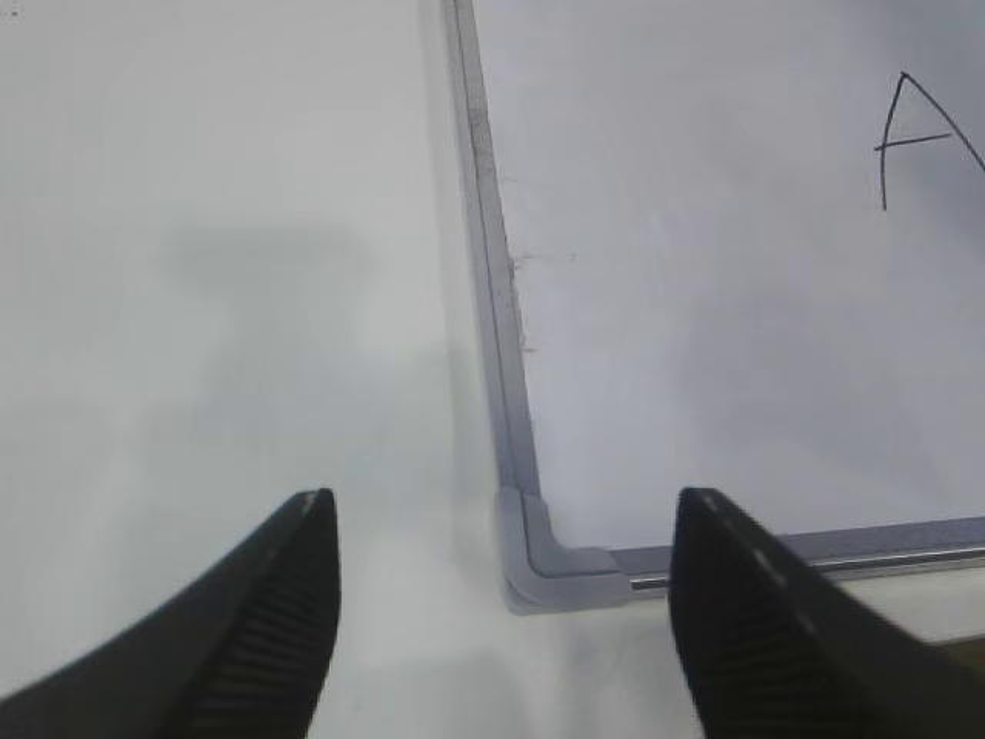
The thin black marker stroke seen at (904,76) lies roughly 420 mm from the fingertips.
